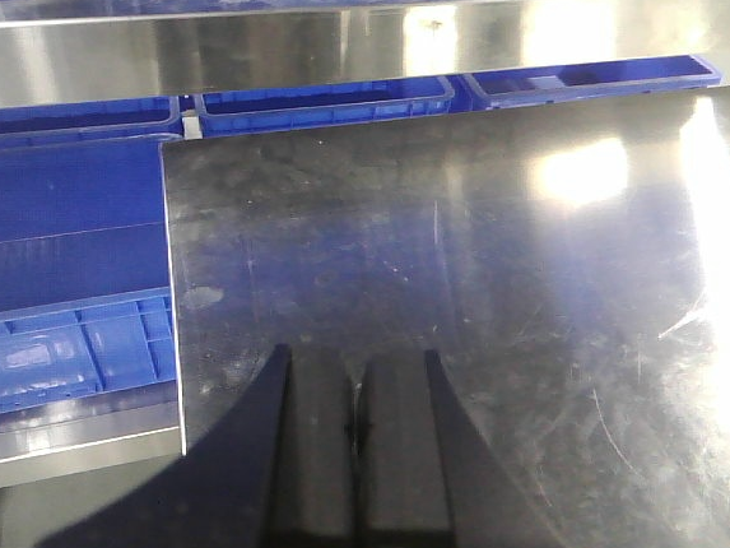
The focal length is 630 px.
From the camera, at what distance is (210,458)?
0.083 meters

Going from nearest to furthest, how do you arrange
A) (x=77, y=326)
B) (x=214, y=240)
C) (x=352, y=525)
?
(x=352, y=525) → (x=214, y=240) → (x=77, y=326)

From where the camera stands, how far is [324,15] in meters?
0.425

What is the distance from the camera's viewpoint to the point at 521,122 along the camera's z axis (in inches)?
21.80

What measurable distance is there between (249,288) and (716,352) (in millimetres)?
284

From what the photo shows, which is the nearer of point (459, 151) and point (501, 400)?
point (501, 400)

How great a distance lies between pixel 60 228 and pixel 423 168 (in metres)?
0.692

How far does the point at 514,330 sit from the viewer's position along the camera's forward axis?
1.270ft

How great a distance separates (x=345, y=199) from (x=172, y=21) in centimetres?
16.8

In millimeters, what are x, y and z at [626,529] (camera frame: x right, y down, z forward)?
(119, 117, 299)

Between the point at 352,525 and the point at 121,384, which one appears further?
the point at 121,384

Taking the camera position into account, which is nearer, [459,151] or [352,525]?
[352,525]

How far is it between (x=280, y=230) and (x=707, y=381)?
27.5cm

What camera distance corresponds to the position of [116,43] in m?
0.396

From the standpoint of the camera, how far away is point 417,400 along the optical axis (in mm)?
100

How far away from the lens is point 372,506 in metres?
0.079

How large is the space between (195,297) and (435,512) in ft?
1.065

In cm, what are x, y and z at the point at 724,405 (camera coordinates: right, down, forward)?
(19.7, 7.2, 36.0)

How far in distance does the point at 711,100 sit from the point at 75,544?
0.687 m

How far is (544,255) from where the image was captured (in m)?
0.438

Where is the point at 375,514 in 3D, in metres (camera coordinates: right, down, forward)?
(0.001, 0.029, 0.078)

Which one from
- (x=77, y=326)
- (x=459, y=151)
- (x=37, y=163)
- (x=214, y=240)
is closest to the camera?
(x=214, y=240)

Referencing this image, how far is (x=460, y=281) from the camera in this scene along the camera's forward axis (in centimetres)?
41.5
